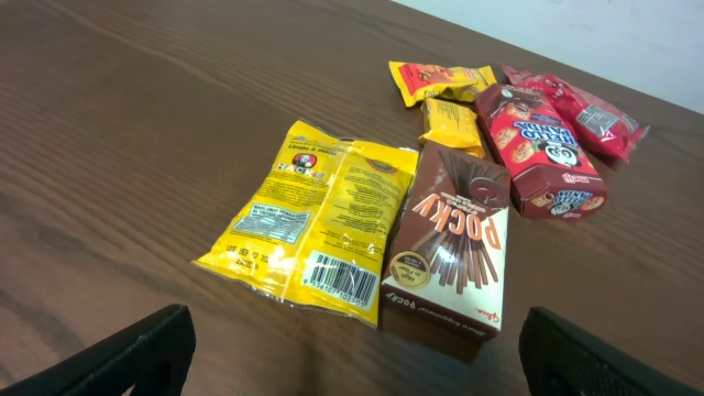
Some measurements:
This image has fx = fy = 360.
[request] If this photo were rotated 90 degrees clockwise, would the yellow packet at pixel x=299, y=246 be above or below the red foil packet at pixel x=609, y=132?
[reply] above
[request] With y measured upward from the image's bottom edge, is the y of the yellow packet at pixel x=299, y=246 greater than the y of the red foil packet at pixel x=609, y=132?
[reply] no
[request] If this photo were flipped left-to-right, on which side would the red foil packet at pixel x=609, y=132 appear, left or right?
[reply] left
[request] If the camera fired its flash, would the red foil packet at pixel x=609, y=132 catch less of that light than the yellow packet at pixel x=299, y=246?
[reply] yes
